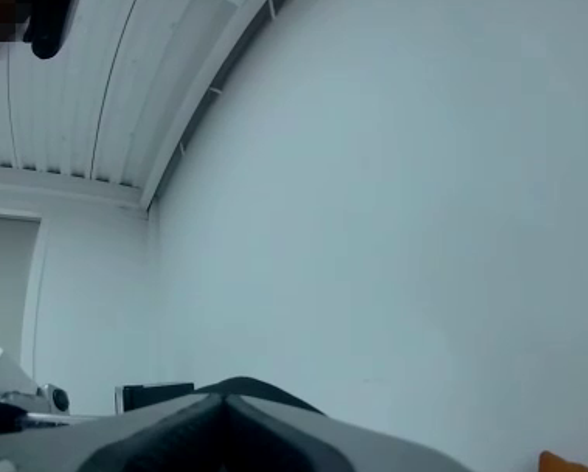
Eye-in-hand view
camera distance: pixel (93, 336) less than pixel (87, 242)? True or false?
True
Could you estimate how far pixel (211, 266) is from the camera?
3.7ft
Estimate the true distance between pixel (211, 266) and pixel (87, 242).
4.6ft
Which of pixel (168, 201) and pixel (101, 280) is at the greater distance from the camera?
Pixel (168, 201)
